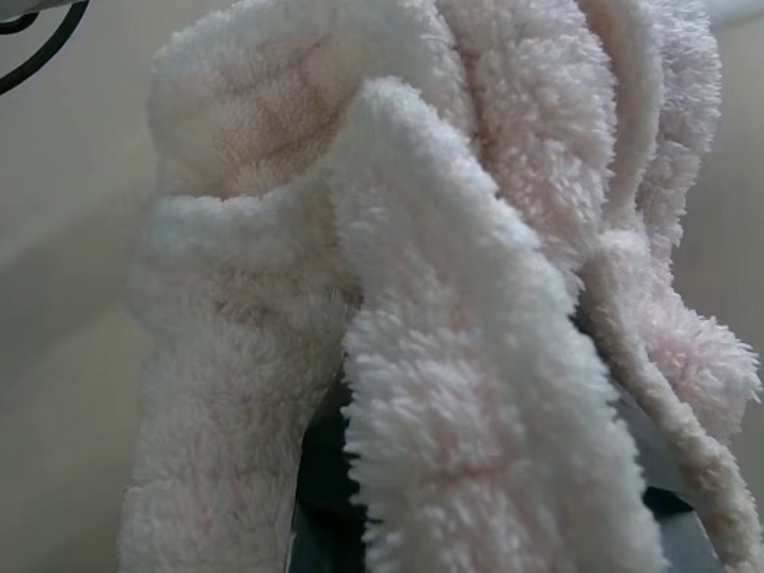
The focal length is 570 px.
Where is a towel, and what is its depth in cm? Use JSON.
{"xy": [412, 230], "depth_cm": 6.0}
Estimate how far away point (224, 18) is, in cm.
8.1
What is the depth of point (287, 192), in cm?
7.5
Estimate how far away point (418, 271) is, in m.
0.060
